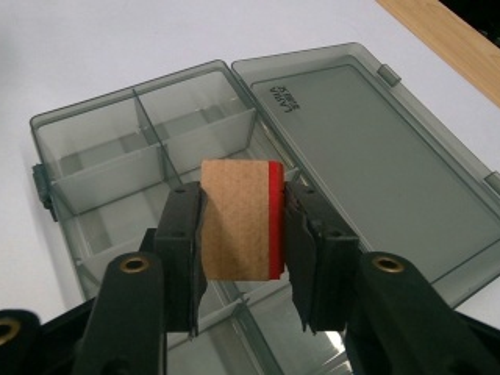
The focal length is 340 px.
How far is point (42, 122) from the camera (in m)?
0.199
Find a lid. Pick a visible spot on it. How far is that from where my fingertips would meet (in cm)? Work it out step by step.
Where the fingertips would meet: at (240, 213), depth ~ 11.2 cm
Lid: at (433, 210), depth ~ 22.3 cm
Forward = object depth - fingertip depth = 22.3 - 11.2 = 11.1 cm
Right of the fingertips ~ 13.8 cm
Down from the fingertips ~ 0.6 cm
Straight-line distance = sqrt(forward**2 + right**2 + down**2) = sqrt(11.1**2 + 13.8**2 + 0.6**2) = 17.7 cm
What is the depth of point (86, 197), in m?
0.203
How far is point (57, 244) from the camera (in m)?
0.206
